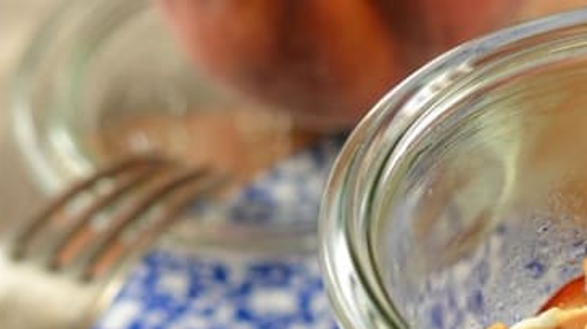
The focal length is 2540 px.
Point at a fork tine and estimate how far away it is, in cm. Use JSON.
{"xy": [73, 194], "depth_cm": 51.3}
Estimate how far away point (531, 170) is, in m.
0.407
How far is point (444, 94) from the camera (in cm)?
38.2
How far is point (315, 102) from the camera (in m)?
0.545
